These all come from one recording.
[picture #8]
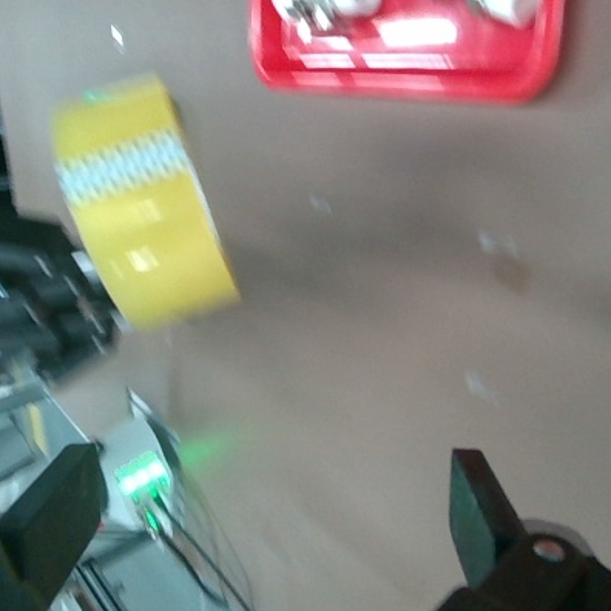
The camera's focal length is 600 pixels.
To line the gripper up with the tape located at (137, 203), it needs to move 0.071 meters to the left.
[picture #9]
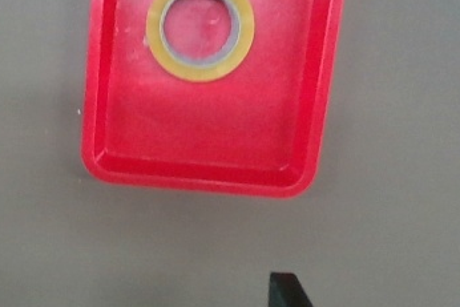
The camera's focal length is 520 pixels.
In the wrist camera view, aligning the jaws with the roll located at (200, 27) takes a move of 0.064 meters to the right and 0.088 meters up.
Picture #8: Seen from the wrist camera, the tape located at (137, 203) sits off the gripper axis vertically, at 0.065 meters up.
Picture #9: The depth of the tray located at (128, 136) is 0.600 meters.
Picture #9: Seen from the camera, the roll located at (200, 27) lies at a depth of 0.576 meters.
